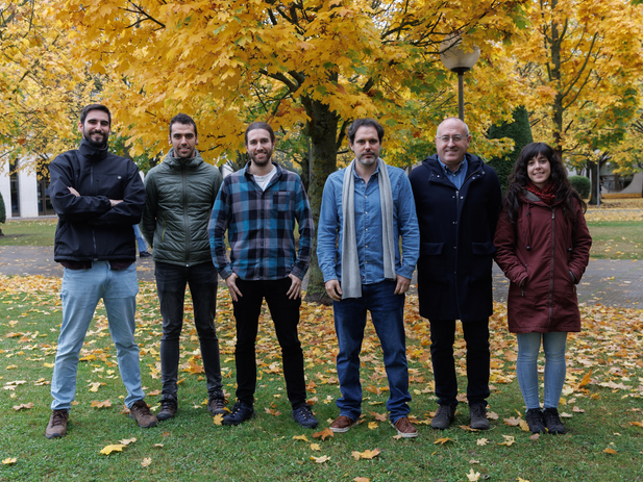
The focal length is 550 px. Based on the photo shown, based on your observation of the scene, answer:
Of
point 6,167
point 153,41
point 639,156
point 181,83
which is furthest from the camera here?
point 639,156

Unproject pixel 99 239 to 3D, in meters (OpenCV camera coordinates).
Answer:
(-1.55, -0.01, 3.85)

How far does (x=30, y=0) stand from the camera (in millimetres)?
12387

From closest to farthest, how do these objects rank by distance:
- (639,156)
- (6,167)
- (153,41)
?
(153,41) → (6,167) → (639,156)

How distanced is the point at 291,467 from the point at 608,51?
11265mm

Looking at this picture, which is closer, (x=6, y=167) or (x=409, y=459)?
(x=409, y=459)

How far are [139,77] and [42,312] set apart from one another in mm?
4028

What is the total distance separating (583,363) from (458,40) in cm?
408

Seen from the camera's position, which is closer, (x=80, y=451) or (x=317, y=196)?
(x=80, y=451)

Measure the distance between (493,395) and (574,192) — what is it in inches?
74.0

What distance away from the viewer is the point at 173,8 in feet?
17.6

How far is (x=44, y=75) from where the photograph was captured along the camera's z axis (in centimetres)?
1211

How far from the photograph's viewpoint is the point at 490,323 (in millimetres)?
7518

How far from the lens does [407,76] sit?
7066 mm

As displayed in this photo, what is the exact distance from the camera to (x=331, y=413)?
4.25 meters

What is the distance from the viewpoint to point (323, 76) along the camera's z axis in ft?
20.4

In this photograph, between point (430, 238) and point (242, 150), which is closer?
point (430, 238)

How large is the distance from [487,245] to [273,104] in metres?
5.53

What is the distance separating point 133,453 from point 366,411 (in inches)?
67.8

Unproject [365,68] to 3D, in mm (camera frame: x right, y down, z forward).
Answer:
(505, -1997, 6384)

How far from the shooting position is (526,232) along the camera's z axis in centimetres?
380

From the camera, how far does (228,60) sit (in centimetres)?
527

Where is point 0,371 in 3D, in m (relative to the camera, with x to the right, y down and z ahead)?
(-3.14, 1.28, 5.41)
